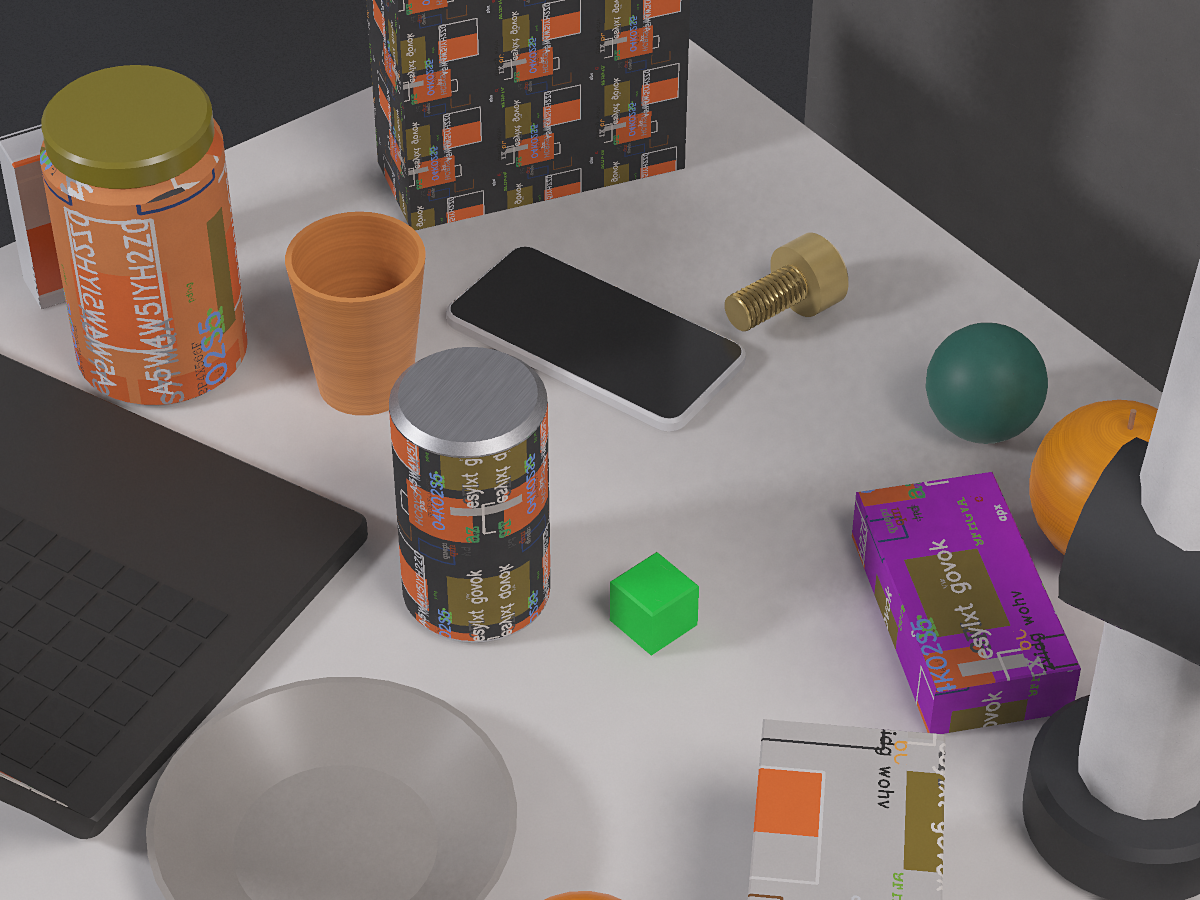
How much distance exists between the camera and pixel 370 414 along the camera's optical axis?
1.262 m

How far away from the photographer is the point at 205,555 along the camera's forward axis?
1.180 m

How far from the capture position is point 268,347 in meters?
1.297

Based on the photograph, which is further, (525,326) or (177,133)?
(525,326)

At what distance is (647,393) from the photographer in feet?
4.141

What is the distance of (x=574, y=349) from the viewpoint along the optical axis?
1.284m

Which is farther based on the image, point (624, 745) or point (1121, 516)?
point (624, 745)

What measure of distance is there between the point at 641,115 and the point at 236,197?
216mm

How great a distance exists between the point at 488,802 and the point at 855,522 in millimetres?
229

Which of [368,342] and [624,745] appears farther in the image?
[368,342]

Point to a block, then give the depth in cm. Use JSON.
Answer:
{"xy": [654, 603], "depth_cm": 113.9}

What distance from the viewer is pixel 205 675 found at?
1130mm

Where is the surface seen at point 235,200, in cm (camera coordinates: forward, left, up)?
(137.9, 19.0, 13.0)

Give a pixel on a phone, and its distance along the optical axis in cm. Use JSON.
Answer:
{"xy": [597, 338], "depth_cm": 129.0}

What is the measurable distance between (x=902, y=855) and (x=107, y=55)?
2.052 m

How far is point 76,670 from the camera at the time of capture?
1.132m

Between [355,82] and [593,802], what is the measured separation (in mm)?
1818

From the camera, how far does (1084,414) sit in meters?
1.167

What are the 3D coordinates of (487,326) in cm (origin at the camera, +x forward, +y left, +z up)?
(129.6, 5.5, 6.1)
